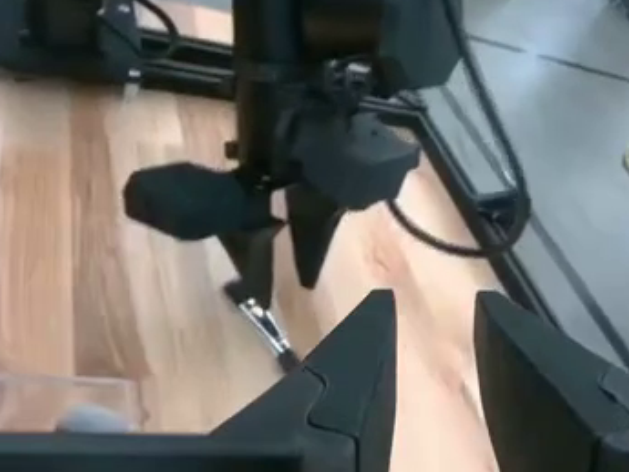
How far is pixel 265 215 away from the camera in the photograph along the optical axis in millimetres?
341

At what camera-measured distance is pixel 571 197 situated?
2.522 meters

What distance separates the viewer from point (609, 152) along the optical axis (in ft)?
9.875

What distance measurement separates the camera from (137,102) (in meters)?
0.518

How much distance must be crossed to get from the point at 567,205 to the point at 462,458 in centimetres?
232.4

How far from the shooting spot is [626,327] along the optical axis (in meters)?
2.035

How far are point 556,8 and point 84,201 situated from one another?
16.300ft

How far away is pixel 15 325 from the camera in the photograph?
34.8 cm

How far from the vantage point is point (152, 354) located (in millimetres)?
364

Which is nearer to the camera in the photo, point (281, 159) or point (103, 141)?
point (281, 159)

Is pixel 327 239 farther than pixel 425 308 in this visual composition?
No

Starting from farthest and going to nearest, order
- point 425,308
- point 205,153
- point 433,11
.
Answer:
point 205,153 > point 425,308 > point 433,11

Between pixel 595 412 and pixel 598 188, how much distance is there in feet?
9.644

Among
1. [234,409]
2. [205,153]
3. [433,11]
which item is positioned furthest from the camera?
[205,153]

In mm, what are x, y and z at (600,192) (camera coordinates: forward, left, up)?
(2654, -1350, 205)

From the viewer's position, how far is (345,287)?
457 mm

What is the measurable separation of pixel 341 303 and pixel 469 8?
12.292 ft

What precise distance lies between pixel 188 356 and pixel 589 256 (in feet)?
7.285

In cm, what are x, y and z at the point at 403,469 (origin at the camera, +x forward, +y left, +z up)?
(36.9, -5.6, -14.4)

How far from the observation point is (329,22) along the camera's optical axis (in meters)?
0.281

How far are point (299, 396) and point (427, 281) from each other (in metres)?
0.440

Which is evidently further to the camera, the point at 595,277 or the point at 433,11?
the point at 595,277

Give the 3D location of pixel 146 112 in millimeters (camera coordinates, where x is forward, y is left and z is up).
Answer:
(514, 140, 105)
